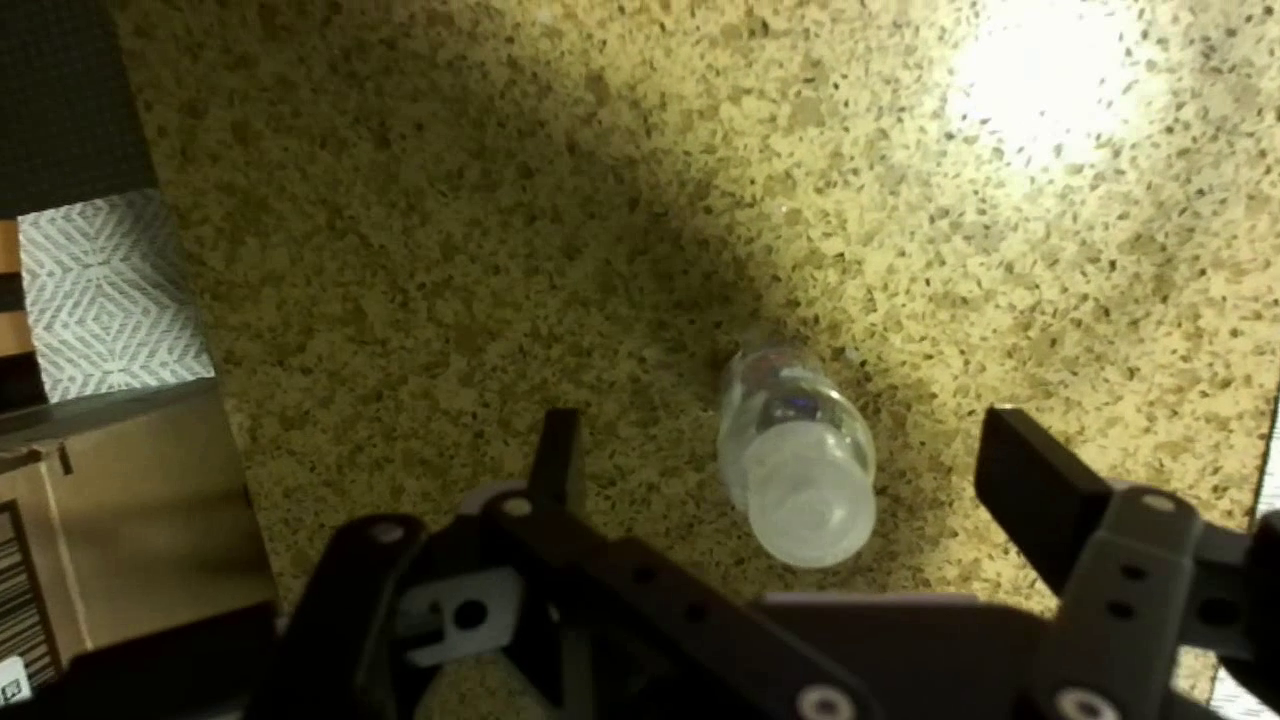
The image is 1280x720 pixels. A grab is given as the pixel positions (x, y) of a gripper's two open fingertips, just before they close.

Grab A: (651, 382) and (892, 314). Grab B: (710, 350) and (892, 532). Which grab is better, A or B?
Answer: B

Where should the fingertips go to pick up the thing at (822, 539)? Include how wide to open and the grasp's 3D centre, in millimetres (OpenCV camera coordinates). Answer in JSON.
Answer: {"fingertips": [[671, 463], [913, 414]], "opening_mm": 54, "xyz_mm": [32, 17, 162]}

